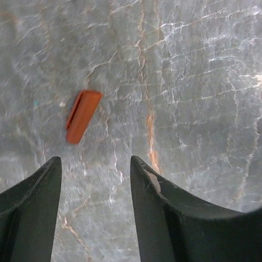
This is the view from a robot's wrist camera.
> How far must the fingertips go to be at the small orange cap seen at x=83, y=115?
3.4 cm
